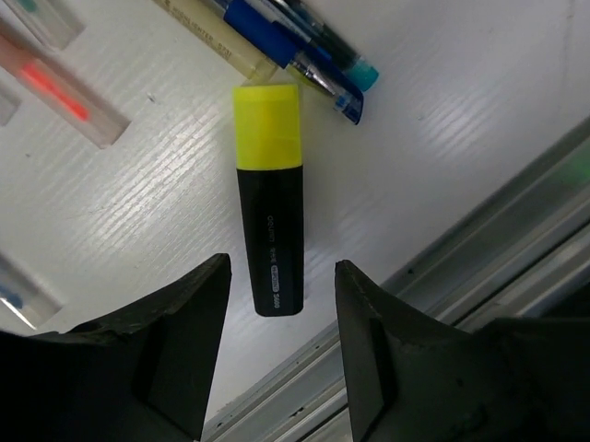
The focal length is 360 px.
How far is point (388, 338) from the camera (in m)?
0.067
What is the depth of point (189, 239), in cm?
17.1
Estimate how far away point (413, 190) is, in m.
0.168
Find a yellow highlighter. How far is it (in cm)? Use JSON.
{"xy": [269, 161], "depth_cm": 14.5}
